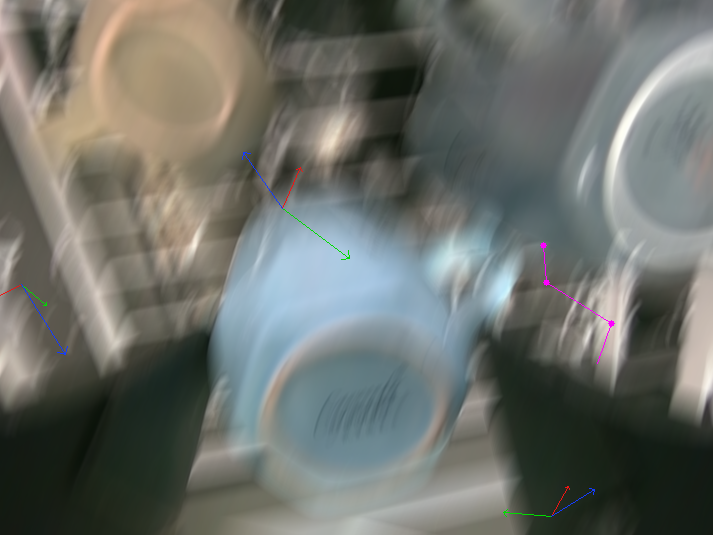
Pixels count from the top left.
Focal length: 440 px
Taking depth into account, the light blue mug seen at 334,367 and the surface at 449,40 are 13.6cm apart.
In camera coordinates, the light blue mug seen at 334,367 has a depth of 9.3cm.
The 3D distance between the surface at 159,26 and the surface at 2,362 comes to 22.6cm.
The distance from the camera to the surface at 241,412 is 9.6cm.
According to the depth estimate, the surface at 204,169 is 14.4cm from the camera.
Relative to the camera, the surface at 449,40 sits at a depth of 16.4cm.
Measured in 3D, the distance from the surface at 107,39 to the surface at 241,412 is 10.9cm.
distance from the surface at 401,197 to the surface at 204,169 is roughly 13.1cm
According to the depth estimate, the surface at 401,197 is 25.0cm from the camera.
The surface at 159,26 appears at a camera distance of 12.1cm.
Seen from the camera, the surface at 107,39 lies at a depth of 12.0cm.
